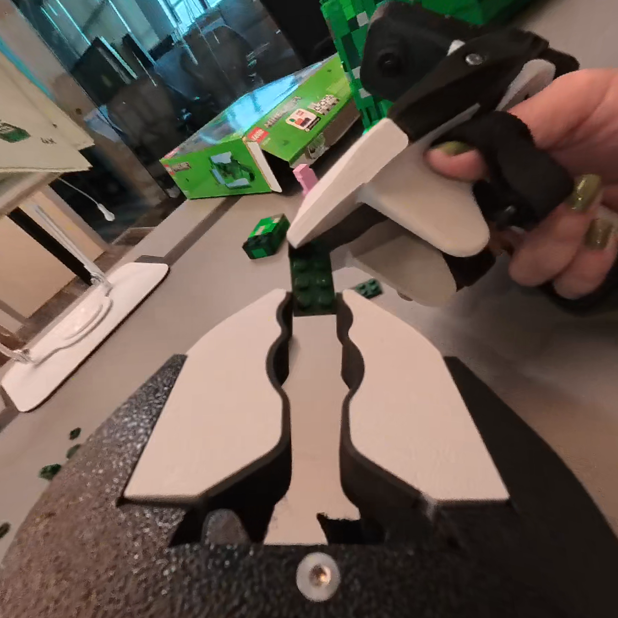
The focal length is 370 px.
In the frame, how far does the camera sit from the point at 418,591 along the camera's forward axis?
0.153 feet

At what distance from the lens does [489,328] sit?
0.194 metres

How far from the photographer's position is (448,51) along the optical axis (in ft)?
0.633

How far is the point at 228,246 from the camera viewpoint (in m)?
0.443

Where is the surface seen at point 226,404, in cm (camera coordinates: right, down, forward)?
(-1.8, 2.1, 8.0)

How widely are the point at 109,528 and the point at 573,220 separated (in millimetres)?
172

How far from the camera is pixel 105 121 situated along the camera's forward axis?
11.211ft

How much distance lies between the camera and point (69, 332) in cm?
46.5

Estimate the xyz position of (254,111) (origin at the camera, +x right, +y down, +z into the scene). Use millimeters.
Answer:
(-77, -276, 531)

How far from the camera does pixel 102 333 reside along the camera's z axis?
1.413 ft

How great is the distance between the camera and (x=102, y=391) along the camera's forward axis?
1.128 ft

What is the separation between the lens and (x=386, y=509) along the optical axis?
69 millimetres

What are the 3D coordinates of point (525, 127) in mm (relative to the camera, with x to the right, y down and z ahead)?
(76, -63, 131)
